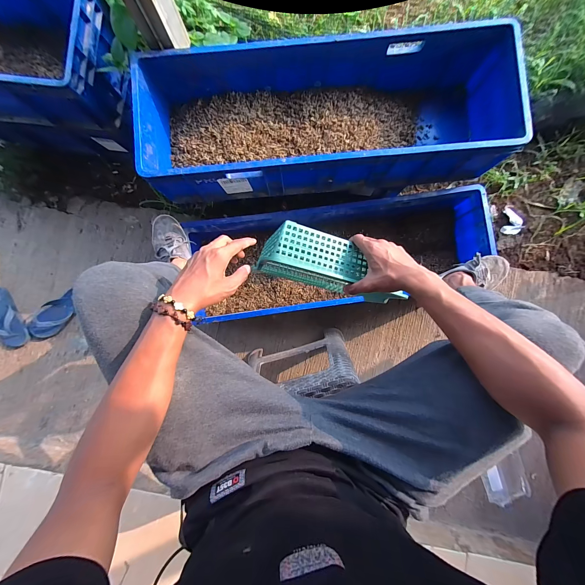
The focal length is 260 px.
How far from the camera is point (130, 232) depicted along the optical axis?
1.045 metres

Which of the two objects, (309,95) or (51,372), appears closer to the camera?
(309,95)

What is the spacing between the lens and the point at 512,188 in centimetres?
100.3

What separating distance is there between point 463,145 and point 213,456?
0.860 meters

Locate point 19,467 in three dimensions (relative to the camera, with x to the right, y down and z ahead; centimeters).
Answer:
(-96.9, 62.2, 90.6)

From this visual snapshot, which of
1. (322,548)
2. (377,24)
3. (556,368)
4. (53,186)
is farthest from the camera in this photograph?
(53,186)

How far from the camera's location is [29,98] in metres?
0.777

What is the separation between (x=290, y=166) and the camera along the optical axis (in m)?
0.684

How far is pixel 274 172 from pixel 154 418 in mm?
629

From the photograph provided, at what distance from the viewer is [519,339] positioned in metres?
0.310

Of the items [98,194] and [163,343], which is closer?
[163,343]

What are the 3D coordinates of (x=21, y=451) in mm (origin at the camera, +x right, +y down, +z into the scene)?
(-1005, 591, 949)

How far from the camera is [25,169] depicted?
3.480 ft

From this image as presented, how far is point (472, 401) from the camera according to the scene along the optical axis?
35.7cm

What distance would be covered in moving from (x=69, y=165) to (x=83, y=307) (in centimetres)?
109.0

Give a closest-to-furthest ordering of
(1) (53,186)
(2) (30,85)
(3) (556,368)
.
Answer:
(3) (556,368), (2) (30,85), (1) (53,186)

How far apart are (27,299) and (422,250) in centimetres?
156.3

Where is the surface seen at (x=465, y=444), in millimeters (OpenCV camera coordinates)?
(239, 210, 353)

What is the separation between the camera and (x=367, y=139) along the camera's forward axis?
788 mm

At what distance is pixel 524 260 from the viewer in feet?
3.317

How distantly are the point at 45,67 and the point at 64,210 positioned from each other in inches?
18.91

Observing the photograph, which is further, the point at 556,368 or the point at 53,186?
the point at 53,186

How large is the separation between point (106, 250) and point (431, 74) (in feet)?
4.261
